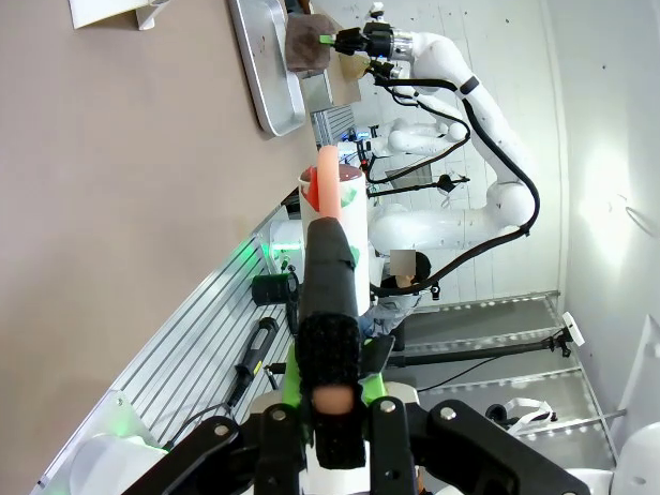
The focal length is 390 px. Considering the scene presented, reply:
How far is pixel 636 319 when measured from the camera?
2395 mm

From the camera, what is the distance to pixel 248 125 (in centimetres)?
71.8

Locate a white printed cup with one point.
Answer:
[353, 207]

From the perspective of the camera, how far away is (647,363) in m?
2.14

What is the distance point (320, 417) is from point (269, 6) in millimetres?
1051

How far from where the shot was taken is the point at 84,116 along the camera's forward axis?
12.84 inches

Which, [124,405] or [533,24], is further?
[533,24]

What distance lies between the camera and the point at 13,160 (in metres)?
0.24

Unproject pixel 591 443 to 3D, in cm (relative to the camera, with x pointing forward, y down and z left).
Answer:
(227.6, 151.4, -206.5)

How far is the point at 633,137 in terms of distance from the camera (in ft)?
7.42

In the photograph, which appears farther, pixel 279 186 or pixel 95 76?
pixel 279 186

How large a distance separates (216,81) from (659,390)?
3.17 m

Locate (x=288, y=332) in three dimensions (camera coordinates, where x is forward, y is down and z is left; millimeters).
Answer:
(1102, 247, 121)

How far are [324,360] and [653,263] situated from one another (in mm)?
3152

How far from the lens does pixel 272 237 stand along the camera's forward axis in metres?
1.08

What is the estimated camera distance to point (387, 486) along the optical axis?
71 mm

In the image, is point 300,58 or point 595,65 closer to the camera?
point 300,58

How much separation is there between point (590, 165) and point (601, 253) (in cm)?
85.4
